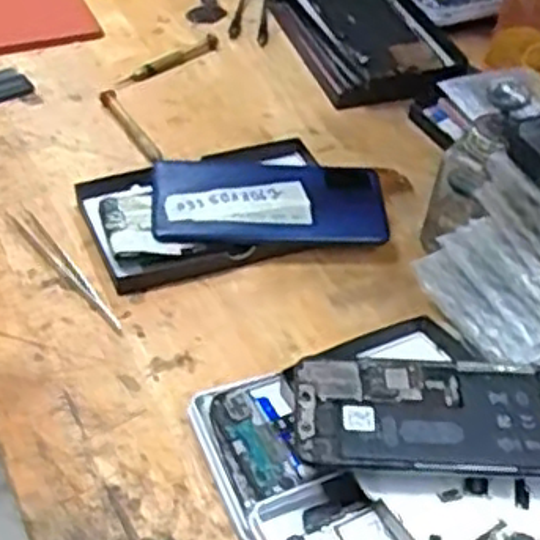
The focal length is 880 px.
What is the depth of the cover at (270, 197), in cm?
62.0
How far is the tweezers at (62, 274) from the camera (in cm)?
59.5
